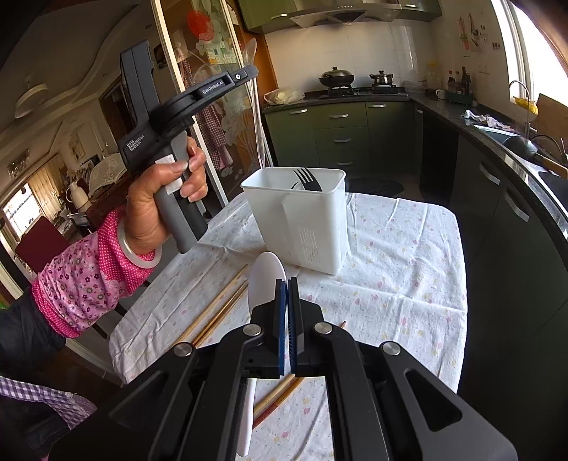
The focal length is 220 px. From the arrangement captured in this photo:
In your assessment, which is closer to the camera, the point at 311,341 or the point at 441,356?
the point at 311,341

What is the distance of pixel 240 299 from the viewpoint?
35.4 centimetres

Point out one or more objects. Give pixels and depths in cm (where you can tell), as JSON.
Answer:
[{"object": "white spoon", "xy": [264, 283], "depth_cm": 15.7}, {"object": "flowered cloth", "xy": [390, 283], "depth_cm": 30.4}, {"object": "glass door", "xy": [213, 106]}, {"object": "white bin", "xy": [301, 220], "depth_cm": 29.3}]

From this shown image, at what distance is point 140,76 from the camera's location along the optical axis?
118 millimetres

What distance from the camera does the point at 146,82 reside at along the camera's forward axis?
0.407ft

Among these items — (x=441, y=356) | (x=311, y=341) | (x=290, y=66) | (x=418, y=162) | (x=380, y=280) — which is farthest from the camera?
(x=290, y=66)

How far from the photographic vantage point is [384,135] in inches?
61.14

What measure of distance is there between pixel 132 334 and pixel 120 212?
284 millimetres

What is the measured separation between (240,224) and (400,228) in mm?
364

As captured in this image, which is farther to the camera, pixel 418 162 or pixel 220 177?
pixel 418 162

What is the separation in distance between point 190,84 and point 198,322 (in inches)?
49.59

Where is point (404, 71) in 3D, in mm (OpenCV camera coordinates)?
(1215, -1618, 1452)

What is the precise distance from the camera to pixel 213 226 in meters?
0.55

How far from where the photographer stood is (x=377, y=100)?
1.36m

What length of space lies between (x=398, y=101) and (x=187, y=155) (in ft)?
5.84

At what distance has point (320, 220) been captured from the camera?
0.28 metres

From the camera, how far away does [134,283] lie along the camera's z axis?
0.22 meters

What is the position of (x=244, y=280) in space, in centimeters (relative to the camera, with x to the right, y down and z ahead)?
(-6.6, 8.3, 38.1)
